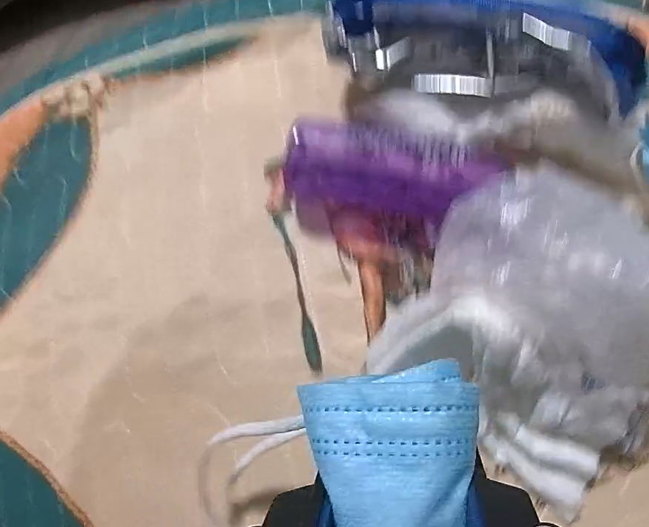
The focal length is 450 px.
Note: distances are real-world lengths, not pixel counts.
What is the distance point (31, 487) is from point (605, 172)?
0.286m

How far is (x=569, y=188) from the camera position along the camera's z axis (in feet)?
0.402

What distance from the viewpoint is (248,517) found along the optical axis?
13.4 centimetres

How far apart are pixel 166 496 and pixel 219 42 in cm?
22.4

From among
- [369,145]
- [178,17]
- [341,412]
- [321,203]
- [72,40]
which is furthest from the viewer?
[72,40]

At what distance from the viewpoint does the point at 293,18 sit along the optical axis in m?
0.236

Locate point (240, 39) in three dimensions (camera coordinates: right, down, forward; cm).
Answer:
(-5.1, -12.7, 23.2)

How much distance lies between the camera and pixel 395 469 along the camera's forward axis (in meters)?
0.088

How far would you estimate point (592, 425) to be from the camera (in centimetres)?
12.3

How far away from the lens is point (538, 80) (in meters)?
0.174

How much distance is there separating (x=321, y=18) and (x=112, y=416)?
0.740ft

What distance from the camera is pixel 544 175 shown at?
0.414ft

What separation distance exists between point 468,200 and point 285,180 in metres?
0.074

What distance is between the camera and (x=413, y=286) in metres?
0.169

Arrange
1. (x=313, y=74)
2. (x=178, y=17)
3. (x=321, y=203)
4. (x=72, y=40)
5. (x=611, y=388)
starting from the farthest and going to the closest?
(x=72, y=40)
(x=178, y=17)
(x=313, y=74)
(x=321, y=203)
(x=611, y=388)

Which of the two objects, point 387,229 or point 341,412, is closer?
point 341,412

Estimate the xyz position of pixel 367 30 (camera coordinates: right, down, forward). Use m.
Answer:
(0.015, -0.104, 0.182)

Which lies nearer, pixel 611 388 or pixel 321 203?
pixel 611 388

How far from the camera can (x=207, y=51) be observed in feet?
0.755

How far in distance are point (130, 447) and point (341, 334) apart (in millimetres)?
90

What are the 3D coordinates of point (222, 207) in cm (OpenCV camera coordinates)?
(-4.4, -2.5, 19.1)

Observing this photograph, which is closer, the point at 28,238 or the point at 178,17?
the point at 28,238

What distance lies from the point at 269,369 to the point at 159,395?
0.142 ft
